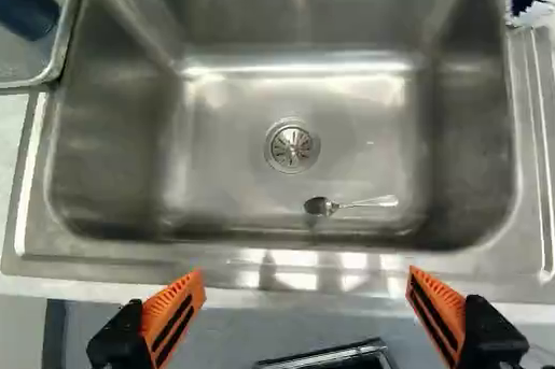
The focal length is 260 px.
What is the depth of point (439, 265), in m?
0.26
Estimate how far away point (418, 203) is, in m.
0.43
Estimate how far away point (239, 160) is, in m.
0.49
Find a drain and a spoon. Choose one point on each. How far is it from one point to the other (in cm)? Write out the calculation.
Drain: pixel (291, 148), depth ≈ 48.9 cm
Spoon: pixel (318, 206), depth ≈ 46.3 cm
Gap across the image ≈ 12.0 cm
Depth gap = 48.9 - 46.3 = 2.6 cm
Straight-line distance = sqrt(gap across the image^2 + depth gap^2) = sqrt(12.0^2 + 2.6^2) = 12.3 cm
